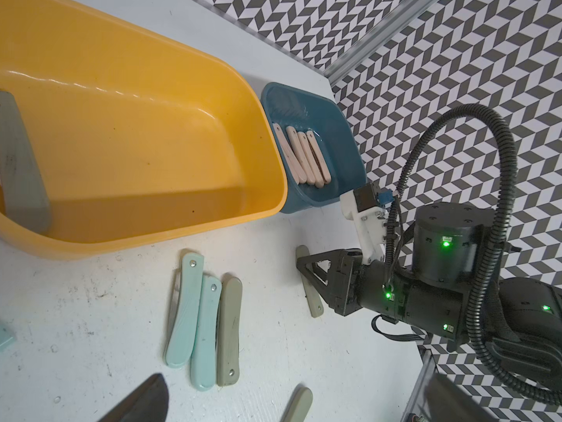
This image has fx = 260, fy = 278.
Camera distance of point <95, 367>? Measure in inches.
7.3
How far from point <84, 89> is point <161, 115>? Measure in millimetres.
70
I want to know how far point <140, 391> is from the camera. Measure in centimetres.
7.6
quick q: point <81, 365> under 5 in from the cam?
no
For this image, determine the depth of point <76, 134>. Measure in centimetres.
22.6
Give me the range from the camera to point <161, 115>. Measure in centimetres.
29.5
